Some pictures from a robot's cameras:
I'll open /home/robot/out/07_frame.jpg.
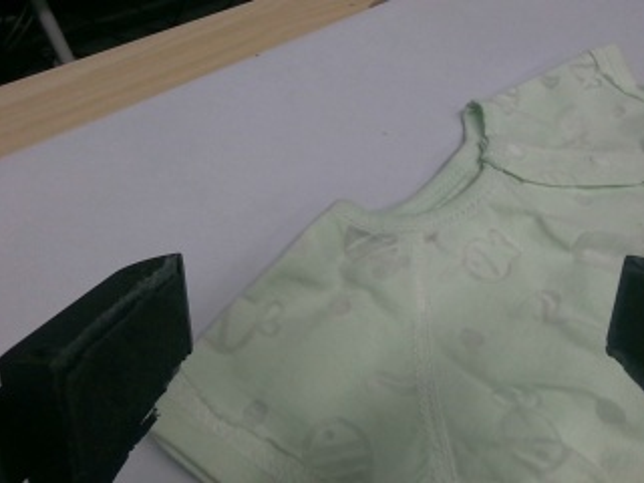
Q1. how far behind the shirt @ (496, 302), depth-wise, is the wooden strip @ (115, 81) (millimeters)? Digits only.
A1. 127

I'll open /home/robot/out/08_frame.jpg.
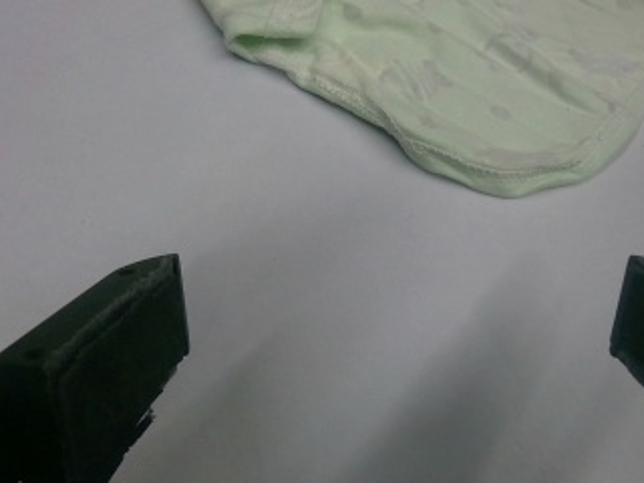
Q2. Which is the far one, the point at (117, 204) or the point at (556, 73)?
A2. point at (556, 73)

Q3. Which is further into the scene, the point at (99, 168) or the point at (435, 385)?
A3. point at (99, 168)

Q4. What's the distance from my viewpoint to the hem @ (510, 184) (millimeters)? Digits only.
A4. 149

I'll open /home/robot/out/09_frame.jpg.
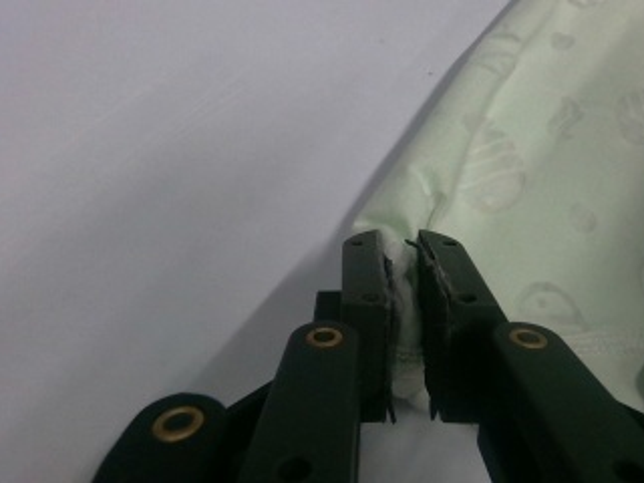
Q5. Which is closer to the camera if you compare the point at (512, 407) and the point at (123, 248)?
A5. point at (512, 407)

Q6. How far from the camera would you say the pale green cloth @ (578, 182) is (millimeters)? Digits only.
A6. 110

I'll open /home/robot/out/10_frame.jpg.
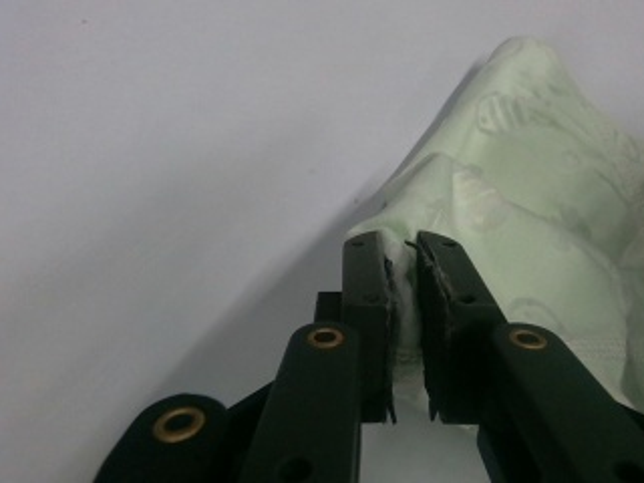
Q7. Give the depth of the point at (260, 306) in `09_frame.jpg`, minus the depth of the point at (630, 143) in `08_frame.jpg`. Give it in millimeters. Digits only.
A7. -59

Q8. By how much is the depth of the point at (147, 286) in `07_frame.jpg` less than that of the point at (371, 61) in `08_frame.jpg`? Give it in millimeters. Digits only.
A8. 102

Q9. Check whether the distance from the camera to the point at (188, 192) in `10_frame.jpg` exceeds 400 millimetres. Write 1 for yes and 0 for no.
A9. 0

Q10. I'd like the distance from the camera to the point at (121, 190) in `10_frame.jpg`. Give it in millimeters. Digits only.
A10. 154

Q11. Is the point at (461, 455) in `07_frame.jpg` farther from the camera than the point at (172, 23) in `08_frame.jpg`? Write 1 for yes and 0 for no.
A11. 0

